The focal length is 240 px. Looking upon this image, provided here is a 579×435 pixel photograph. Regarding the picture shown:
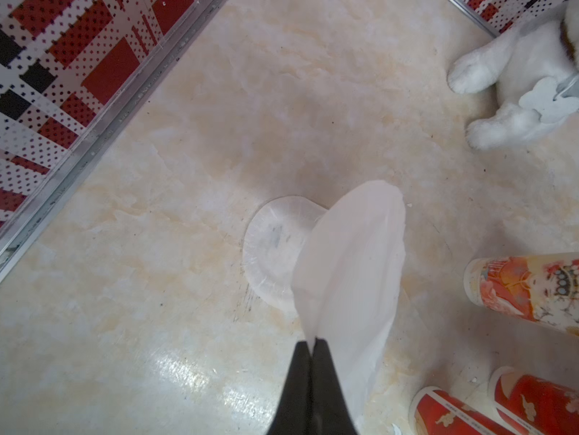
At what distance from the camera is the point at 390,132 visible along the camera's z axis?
0.32m

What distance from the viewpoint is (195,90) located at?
0.939 ft

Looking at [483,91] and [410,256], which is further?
[483,91]

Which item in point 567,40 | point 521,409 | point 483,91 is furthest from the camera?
point 483,91

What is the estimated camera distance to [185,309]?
0.840ft

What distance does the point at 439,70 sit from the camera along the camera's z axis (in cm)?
34.3

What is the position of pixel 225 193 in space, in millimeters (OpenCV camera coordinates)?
(-68, -25, 276)

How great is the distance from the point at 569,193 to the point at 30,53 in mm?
688

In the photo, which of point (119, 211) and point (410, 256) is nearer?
point (119, 211)

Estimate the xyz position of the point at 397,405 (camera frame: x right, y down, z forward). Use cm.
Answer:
(12.6, 20.2, 27.4)

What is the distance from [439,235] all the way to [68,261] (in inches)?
16.18

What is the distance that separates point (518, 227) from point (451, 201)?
117 mm

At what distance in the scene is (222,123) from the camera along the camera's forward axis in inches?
11.26

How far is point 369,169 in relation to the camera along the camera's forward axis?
1.004 ft

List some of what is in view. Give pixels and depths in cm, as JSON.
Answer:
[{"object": "table", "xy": [146, 301], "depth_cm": 25.2}]

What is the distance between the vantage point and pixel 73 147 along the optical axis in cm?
29.3

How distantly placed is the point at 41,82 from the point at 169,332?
0.802 feet

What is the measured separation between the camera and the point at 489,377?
296mm
